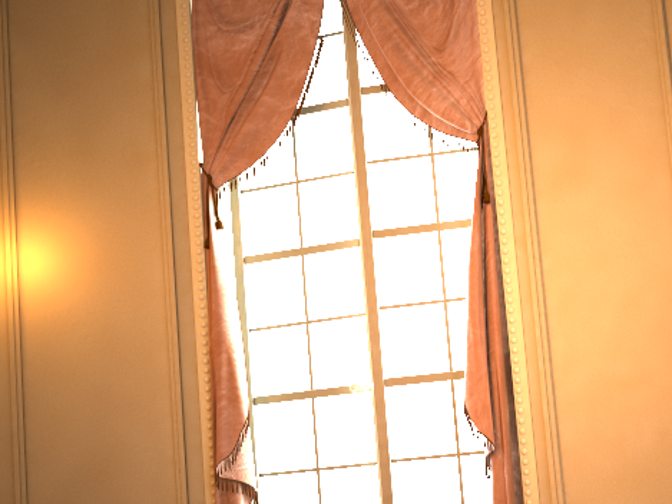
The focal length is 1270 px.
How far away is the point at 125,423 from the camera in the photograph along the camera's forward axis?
5.42 m

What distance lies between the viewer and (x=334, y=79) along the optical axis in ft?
18.5

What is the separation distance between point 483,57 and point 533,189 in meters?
0.60

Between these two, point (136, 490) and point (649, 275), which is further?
point (136, 490)

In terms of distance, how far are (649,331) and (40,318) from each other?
2586 mm

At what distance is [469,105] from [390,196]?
21.0 inches

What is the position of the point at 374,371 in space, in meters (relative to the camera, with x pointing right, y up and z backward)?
(0.16, -0.49, -5.22)

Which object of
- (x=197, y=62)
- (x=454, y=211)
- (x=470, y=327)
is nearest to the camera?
(x=470, y=327)

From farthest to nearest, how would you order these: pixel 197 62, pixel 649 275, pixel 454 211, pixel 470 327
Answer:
pixel 197 62
pixel 454 211
pixel 470 327
pixel 649 275

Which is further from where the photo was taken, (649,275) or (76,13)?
(76,13)

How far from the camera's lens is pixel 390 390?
5210 millimetres

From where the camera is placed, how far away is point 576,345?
4.66m

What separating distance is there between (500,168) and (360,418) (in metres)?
1.24

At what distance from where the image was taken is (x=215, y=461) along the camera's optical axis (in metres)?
5.23

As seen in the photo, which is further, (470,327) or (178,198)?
(178,198)

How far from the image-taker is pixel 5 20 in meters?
5.77

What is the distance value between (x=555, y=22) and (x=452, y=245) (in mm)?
1006

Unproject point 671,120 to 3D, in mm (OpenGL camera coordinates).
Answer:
(1184, 468, -4414)

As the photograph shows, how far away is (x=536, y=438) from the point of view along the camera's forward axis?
186 inches

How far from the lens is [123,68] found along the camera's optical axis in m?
5.71

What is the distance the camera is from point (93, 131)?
5.67m

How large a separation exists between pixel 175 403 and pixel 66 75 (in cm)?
151

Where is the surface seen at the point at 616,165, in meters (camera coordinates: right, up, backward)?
(1.03, 0.32, -4.61)
